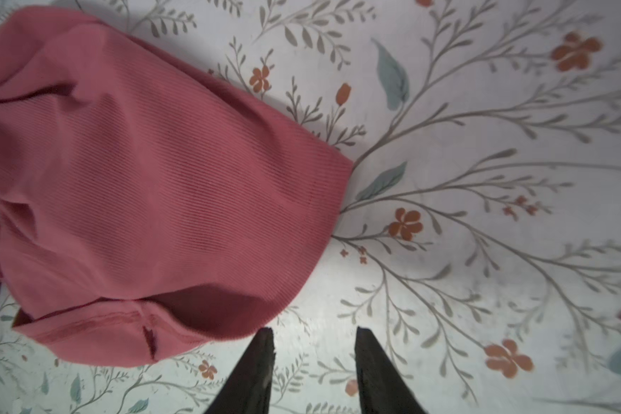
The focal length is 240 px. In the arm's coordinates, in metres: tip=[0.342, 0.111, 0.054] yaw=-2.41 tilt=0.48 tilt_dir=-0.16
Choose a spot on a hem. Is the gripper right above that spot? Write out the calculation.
Hem: at (205, 323)
Going straight down, the gripper lands at: (336, 294)
Offset right in the picture ≈ -0.082 m
Offset up in the picture ≈ -0.024 m
Picture right, in the arm's axes = (cos(yaw), sin(yaw)) = (cos(-2.41), sin(-2.41)) = (-0.744, -0.668)
Picture up, in the arm's axes = (-sin(yaw), cos(yaw)) = (0.668, -0.744)
Move = offset right × picture right + offset up × picture up = -0.082 × (-0.744, -0.668) + (-0.024) × (0.668, -0.744) = (0.045, 0.073) m
New position = tip + move = (0.342, 0.111) + (0.045, 0.073) = (0.387, 0.184) m
Length of the move = √(0.045² + 0.073²) = 0.086 m
Lined up (within 0.02 m)? 0.086 ≥ 0.02, so no
